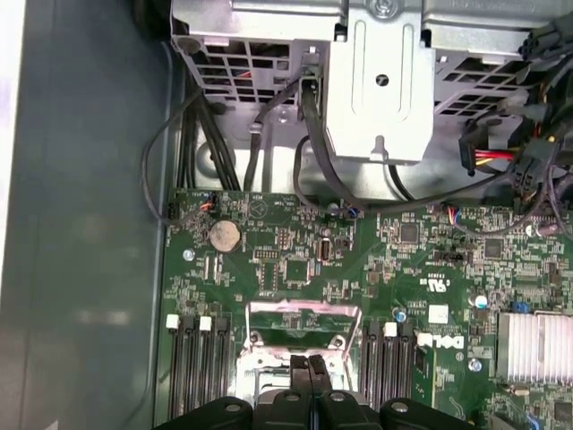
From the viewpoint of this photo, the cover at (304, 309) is 23.4 centimeters away.
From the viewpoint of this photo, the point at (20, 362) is 10.8 centimeters away.
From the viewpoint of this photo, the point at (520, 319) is 22.8 centimeters away.
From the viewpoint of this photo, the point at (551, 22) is 15.2 centimeters away.
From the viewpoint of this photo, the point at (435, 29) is 16.1 centimeters away.
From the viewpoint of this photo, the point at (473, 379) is 23.4 centimeters away.
